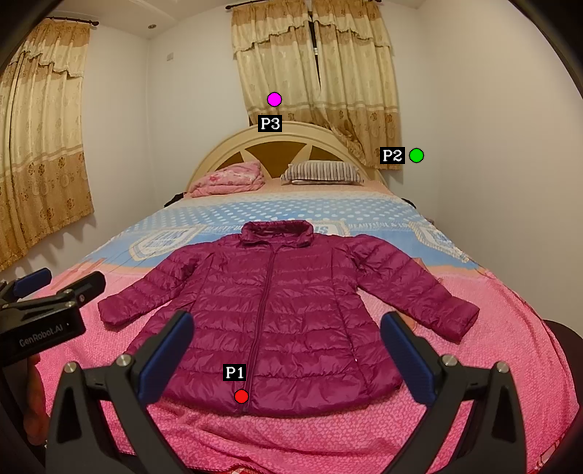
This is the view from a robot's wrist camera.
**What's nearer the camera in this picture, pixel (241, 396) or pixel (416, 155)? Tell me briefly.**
Between pixel (241, 396) and pixel (416, 155), the one that comes first in depth is pixel (241, 396).

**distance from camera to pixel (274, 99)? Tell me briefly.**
The distance from the camera to pixel (274, 99) is 1.66 m.

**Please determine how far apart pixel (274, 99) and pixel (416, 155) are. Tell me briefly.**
Straight-line distance, pixel (274, 99) to pixel (416, 155): 1.37 m.

